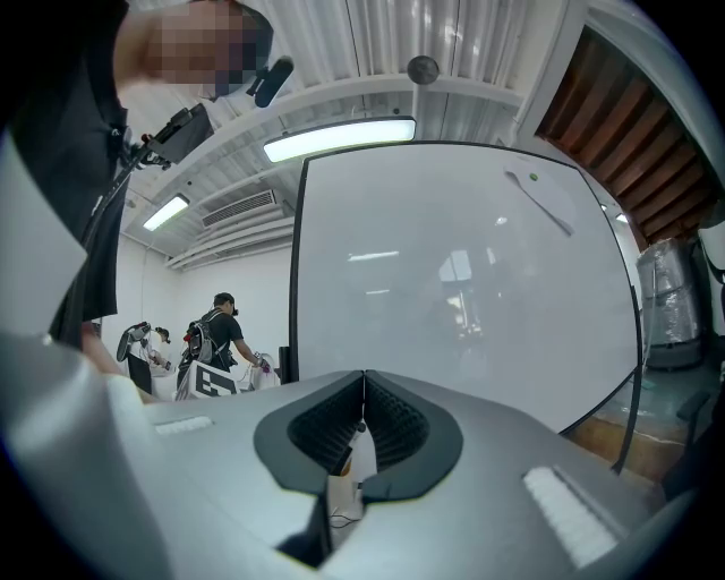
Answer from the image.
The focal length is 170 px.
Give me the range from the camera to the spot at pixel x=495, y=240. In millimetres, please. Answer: Depth: 336mm.
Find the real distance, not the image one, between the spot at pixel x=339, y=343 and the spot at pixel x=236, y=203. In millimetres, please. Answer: The distance is about 2359mm.
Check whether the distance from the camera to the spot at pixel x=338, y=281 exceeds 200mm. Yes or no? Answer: yes
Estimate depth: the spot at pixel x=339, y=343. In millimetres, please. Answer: It's roughly 328mm from the lens.
